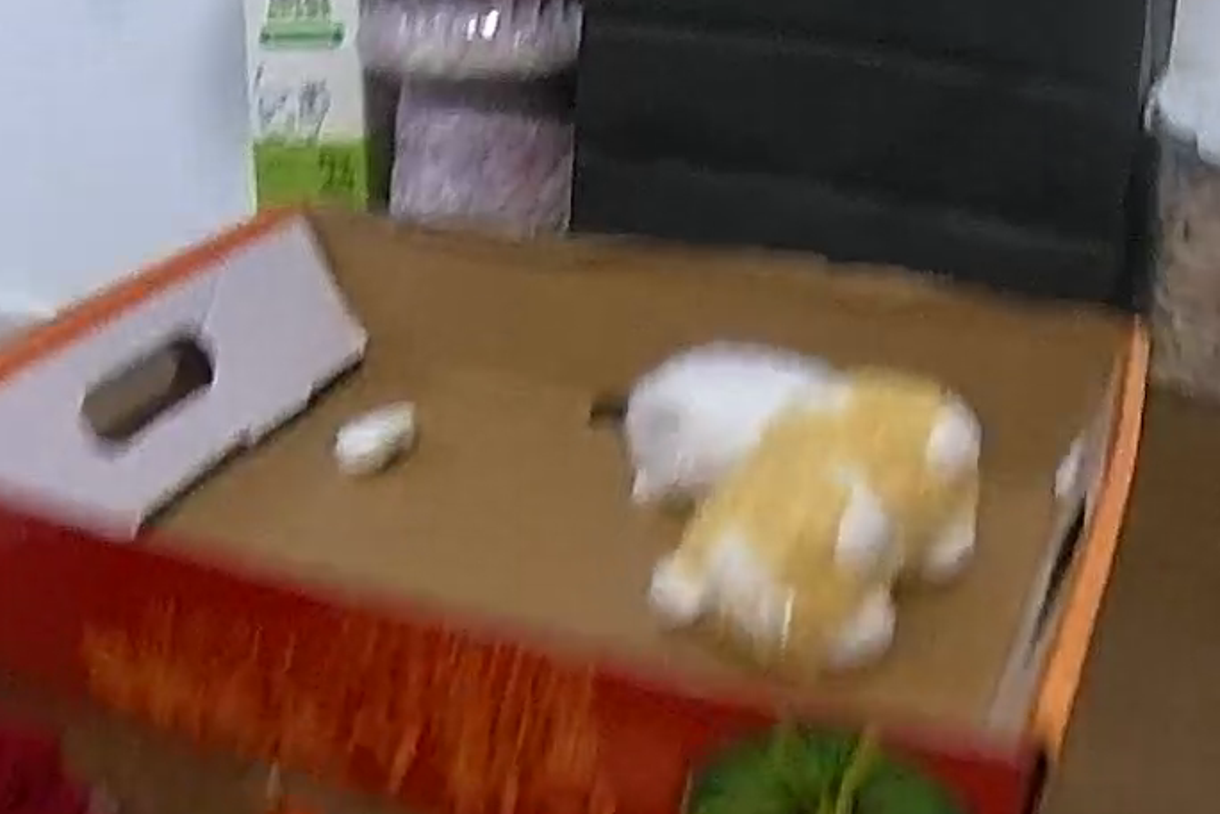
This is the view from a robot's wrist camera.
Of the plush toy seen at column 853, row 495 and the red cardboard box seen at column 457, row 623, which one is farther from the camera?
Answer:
The plush toy is farther.
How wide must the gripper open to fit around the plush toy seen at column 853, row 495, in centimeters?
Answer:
Looks like 5.4 centimeters.
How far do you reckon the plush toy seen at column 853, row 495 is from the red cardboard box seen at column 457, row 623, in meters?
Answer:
It's about 0.131 meters.
